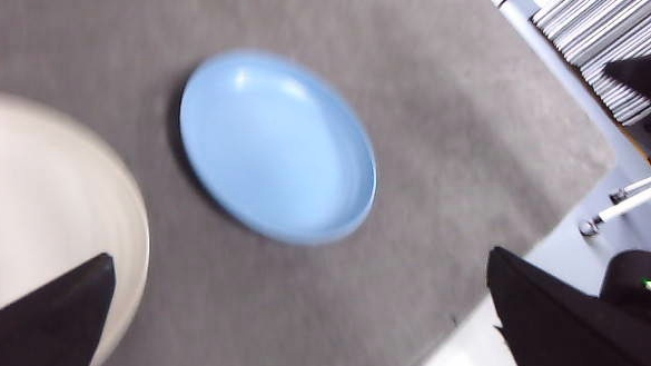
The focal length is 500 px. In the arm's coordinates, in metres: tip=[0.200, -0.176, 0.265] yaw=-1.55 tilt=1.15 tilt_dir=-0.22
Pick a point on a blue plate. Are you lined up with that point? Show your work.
Blue plate: pixel (275, 146)
Spot straight below the gripper: below the image
Gap right in the image ≈ 0.092 m
Gap up in the image ≈ 0.258 m
Image right, in the arm's axes = (cos(yaw), sin(yaw)) = (cos(-1.55), sin(-1.55)) = (0.021, -1.000)
Image up, in the arm's axes = (-sin(yaw), cos(yaw)) = (1.000, 0.021)
Move = gap right × image right + gap up × image up = 0.092 × (0.021, -1.000) + 0.258 × (1.000, 0.021) = (0.260, -0.087) m
Target = tip + move = (0.200, -0.176) + (0.260, -0.087) = (0.460, -0.263) m
Distance to move = √(0.260² + (-0.087)²) = 0.274 m
Lined up (within 0.02 m)? 0.274 ≥ 0.02, so no
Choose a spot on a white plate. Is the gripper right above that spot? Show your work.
White plate: pixel (29, 210)
Spot straight below the gripper: below the image
Gap right in the image ≈ -0.081 m
Gap up in the image ≈ 0.131 m
Image right, in the arm's axes = (cos(yaw), sin(yaw)) = (cos(-1.55), sin(-1.55)) = (0.021, -1.000)
Image up, in the arm's axes = (-sin(yaw), cos(yaw)) = (1.000, 0.021)
Move = gap right × image right + gap up × image up = -0.081 × (0.021, -1.000) + 0.131 × (1.000, 0.021) = (0.129, 0.084) m
Target = tip + move = (0.200, -0.176) + (0.129, 0.084) = (0.329, -0.092) m
Distance to move = √(0.129² + 0.084²) = 0.154 m
Lined up (within 0.02 m)? 0.154 ≥ 0.02, so no
